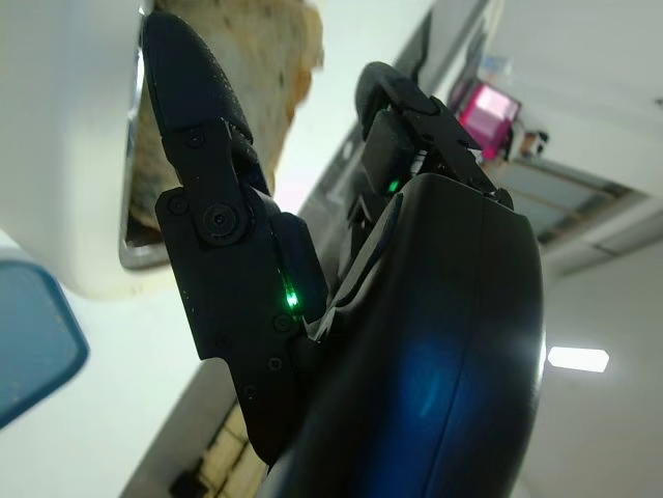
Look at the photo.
What's the depth to point (235, 258) in metres?
The photo places point (235, 258) at a depth of 0.074 m.
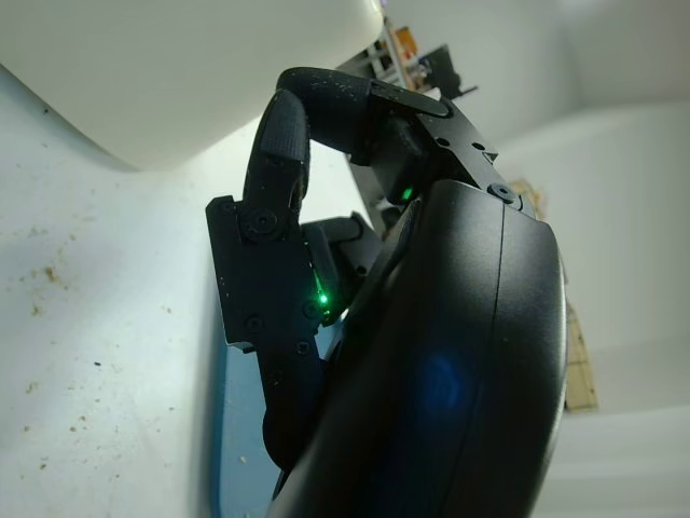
What's the depth to point (371, 314) in metres?
The photo places point (371, 314) at a depth of 0.066 m.
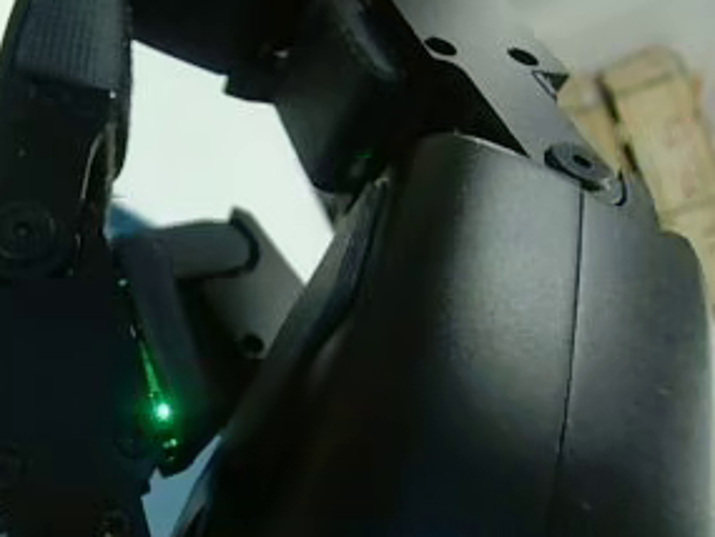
What's the depth to point (555, 214) in metres?
The photo places point (555, 214) at a depth of 0.078 m.
